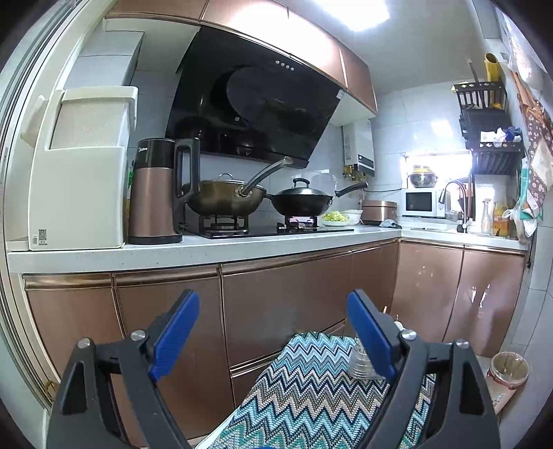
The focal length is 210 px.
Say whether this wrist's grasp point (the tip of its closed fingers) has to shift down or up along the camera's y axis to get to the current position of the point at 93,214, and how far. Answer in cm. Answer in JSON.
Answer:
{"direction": "up", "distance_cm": 7.1}

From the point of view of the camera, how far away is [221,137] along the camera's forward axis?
93.6cm

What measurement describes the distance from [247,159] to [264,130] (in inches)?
9.46

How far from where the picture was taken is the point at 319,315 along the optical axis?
74.7 centimetres

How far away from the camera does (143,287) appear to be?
38.7 cm

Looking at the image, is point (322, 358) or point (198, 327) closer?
point (198, 327)

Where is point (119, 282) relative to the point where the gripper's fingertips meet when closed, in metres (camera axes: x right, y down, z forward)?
(-0.325, 0.071, 0.223)

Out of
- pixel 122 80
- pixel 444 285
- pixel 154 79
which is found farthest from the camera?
pixel 444 285

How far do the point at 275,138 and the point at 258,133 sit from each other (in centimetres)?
11.4

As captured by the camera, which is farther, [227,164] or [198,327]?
[227,164]

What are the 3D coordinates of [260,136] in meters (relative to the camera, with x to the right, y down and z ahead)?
(-0.068, -0.499, 1.027)

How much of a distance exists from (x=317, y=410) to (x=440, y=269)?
1.11 m

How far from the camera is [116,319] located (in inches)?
13.67

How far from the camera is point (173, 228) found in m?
0.47

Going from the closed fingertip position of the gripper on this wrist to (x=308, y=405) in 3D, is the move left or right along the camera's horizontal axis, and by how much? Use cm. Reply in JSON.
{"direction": "right", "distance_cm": 7.8}

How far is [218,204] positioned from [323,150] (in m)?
1.16

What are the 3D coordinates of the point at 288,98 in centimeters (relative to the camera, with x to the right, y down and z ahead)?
(7.0, -64.8, 87.4)

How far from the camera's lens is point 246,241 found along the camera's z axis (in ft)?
1.76

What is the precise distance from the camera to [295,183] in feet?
3.45

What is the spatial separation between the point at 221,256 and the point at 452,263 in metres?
1.25

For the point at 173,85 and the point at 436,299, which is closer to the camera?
the point at 173,85

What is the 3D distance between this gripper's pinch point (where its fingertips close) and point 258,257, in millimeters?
429

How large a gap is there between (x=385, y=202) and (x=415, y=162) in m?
0.54

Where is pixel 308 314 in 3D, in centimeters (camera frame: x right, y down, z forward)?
(12.5, 29.2, 70.9)

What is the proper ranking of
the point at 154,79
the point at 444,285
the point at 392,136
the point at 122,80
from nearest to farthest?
1. the point at 122,80
2. the point at 154,79
3. the point at 444,285
4. the point at 392,136

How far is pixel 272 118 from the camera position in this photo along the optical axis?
91.1cm

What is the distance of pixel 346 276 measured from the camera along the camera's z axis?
0.83 meters
